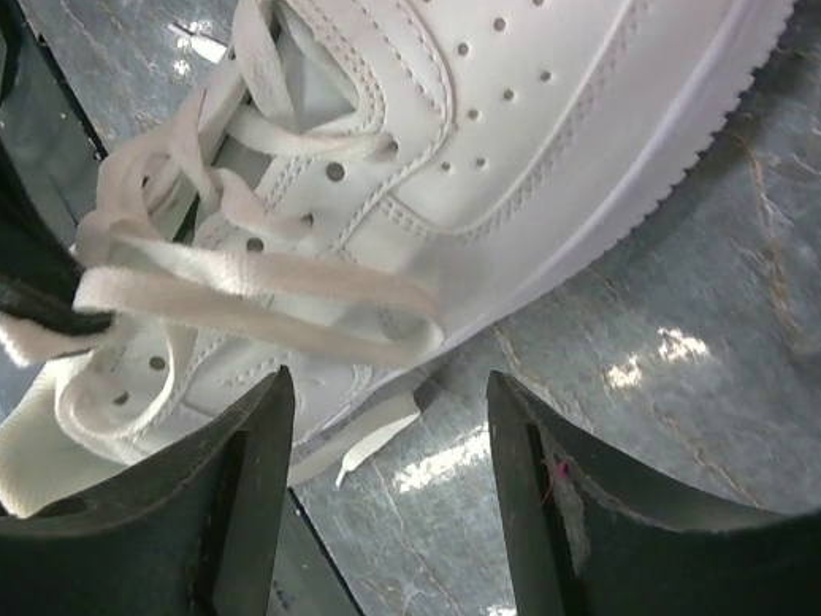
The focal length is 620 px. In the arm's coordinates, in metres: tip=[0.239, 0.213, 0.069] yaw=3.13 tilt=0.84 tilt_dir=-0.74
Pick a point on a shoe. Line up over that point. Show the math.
Shoe: pixel (449, 106)
Where the gripper would land: (429, 366)
Offset right in the image ≈ 0.019 m
Offset up in the image ≈ 0.065 m
Image right, in the arm's axes = (cos(yaw), sin(yaw)) = (cos(3.13), sin(3.13)) = (-1.000, 0.012)
Image up, in the arm's axes = (-sin(yaw), cos(yaw)) = (-0.012, -1.000)
Move = offset right · image right + offset up · image up = 0.019 · (-1.000, 0.012) + 0.065 · (-0.012, -1.000) = (-0.020, -0.065) m
New position = tip + move = (0.239, 0.213) + (-0.020, -0.065) = (0.219, 0.148) m
Length of the move = √((-0.020)² + (-0.065)²) = 0.068 m
Lined up before the move (within 0.02 m)? 0.068 ≥ 0.02, so no
